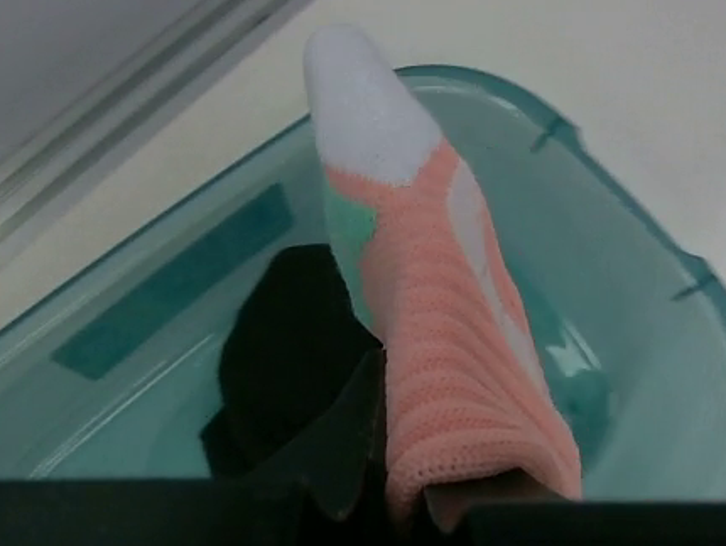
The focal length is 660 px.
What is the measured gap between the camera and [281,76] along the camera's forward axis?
0.403 metres

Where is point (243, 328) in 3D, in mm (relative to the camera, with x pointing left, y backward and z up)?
(61, -344, -29)

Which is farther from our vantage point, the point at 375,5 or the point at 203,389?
the point at 375,5

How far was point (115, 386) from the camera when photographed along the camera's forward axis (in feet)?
1.079

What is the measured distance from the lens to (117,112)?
40.5 centimetres

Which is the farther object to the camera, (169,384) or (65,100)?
(65,100)

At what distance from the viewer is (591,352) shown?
354 mm

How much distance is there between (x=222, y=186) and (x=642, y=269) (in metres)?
0.197

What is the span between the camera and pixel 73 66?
40.5cm

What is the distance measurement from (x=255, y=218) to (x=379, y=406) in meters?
0.217

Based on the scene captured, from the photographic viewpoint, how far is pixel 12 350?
0.266 m

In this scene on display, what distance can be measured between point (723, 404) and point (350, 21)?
0.305m

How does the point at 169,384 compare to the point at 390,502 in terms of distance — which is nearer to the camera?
the point at 390,502

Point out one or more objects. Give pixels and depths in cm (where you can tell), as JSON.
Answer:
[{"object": "pink-and-white sock", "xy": [426, 316]}, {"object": "teal bin", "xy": [688, 283], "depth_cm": 29.2}, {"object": "black sock", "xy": [282, 367], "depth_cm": 32.8}]

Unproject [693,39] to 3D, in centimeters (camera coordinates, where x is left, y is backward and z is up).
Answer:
(-22.0, -43.0, 15.6)

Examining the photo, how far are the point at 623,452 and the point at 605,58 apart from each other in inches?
9.75

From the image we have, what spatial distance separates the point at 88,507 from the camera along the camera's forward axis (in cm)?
3.4

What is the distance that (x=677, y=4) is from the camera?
1.435 feet
